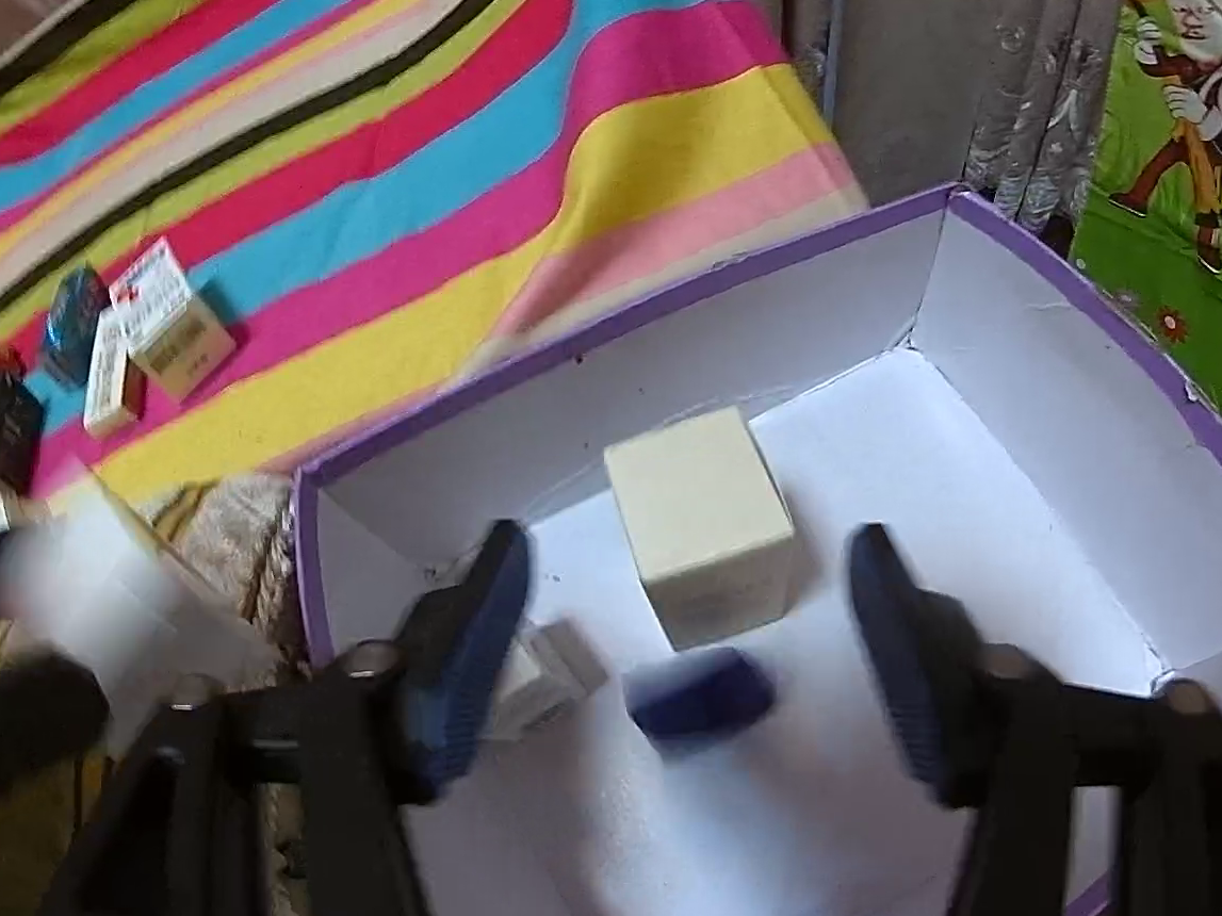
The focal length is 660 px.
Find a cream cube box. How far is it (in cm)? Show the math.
Position in the image: (703, 529)
Opposite edges: (632, 554), (784, 501)
Size in pixels = sqrt((784 - 632)**2 + (554 - 501)**2) = 161 px
Physical size ~ 5.0 cm
Distance = focal length * physical size / size in pixels = 660 * 5.0 / 161 = 20.5 cm
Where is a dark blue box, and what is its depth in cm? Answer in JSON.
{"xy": [703, 689], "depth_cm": 24.7}
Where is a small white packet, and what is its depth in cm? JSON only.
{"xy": [554, 673], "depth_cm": 21.5}
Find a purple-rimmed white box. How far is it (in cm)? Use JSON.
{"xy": [1108, 380], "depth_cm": 23.3}
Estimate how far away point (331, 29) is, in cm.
44.9
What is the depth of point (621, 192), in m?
0.232
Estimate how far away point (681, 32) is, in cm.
25.9
